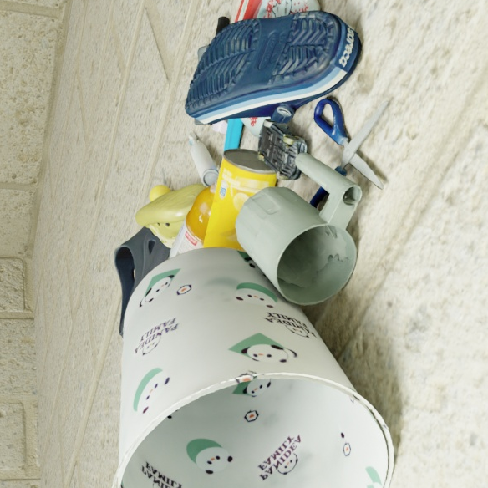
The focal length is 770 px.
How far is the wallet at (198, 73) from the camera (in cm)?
115.7
